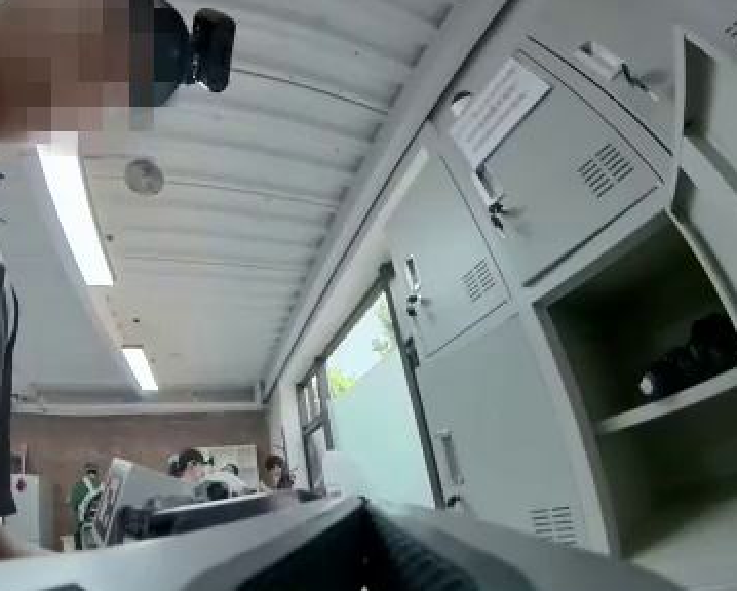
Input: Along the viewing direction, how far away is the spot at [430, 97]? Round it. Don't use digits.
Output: one hundred fifty-three centimetres
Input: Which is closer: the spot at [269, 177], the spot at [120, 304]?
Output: the spot at [269, 177]
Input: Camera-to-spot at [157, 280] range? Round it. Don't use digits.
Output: two hundred forty-eight centimetres
